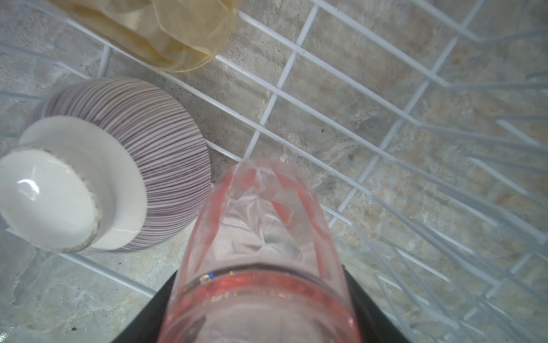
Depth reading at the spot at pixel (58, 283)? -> 20.5 cm.
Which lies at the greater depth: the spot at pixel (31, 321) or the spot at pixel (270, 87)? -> The spot at pixel (31, 321).
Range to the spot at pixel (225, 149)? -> 16.1 cm.
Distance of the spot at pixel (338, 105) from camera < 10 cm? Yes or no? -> No.
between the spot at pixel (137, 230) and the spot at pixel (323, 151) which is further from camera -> The spot at pixel (323, 151).
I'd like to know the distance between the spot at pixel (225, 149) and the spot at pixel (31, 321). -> 30.3 cm.
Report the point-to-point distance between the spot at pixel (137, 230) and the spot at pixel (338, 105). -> 15.5 cm.
